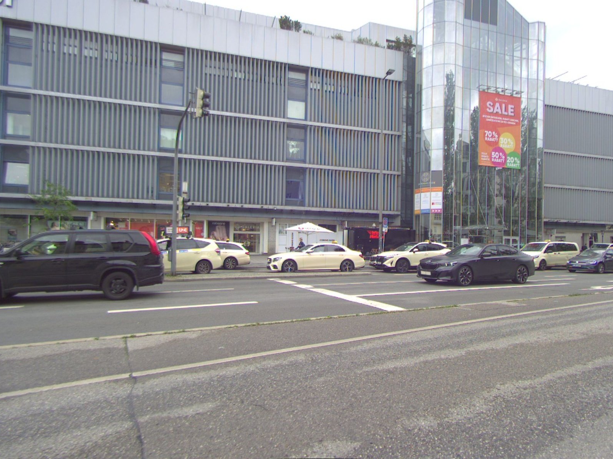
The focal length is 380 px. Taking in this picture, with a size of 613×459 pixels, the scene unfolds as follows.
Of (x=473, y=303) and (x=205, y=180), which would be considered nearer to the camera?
(x=473, y=303)

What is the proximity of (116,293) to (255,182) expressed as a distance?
25679 mm

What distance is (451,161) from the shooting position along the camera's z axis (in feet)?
111

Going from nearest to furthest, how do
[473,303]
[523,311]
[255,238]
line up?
[523,311] < [473,303] < [255,238]

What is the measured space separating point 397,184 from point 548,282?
2610 centimetres

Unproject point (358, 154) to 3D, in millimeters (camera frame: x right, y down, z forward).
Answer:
(5355, -7357, 38430)

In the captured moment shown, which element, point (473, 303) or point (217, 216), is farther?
point (217, 216)

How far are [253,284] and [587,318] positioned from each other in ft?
28.6

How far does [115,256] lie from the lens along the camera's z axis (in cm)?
924

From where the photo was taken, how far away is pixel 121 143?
107ft

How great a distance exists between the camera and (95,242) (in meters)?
9.37

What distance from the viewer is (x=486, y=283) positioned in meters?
12.9

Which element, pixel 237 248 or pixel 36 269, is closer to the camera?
pixel 36 269

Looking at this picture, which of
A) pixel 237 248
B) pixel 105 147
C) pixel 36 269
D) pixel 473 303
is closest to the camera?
pixel 473 303

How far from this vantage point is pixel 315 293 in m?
10.1

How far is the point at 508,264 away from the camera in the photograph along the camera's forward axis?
1403 centimetres

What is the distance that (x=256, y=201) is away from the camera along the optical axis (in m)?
35.7

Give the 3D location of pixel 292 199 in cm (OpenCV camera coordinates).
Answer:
(-131, -283, 3652)

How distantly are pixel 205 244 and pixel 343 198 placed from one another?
910 inches

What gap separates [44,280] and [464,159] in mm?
33742

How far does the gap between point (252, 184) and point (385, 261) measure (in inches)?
764

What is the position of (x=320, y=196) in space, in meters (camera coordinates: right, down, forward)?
(1.36, -3.08, 36.58)

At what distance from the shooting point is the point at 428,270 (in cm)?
1400
